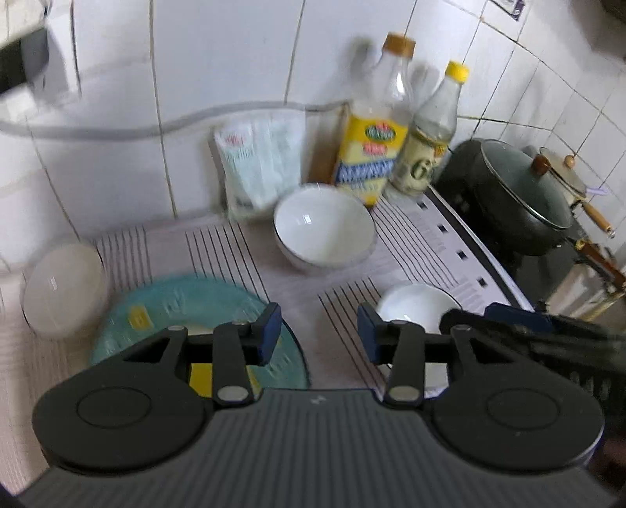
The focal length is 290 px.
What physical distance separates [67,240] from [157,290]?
0.200m

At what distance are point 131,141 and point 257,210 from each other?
7.02 inches

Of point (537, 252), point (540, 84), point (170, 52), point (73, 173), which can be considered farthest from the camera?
point (540, 84)

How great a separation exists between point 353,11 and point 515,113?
58.5cm

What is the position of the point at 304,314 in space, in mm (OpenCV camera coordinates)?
(-12, 81, 325)

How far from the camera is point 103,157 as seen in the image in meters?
0.255

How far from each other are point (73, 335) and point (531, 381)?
37.8 cm

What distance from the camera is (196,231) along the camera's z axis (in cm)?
36.6

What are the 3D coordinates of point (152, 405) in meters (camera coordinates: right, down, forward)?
(-0.036, 0.036, 0.050)

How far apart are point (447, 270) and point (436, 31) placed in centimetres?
36.3

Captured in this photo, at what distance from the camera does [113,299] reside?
28.0cm

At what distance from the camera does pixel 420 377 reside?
0.216 feet

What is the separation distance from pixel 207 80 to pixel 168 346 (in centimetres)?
28.0

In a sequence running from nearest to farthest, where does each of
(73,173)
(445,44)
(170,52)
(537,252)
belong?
(170,52) → (73,173) → (445,44) → (537,252)

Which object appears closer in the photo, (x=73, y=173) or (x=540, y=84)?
(x=73, y=173)

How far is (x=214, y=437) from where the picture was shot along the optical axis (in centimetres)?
4.5

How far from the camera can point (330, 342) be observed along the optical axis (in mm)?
310

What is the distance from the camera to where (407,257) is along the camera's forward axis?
410mm

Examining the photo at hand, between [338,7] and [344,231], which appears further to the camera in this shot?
[344,231]

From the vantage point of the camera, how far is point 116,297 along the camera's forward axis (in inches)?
11.11

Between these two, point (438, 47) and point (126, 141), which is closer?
point (126, 141)

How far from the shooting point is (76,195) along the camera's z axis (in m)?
0.265

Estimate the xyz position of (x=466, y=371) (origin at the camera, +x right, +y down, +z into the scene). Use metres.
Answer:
(0.040, 0.034, 0.064)
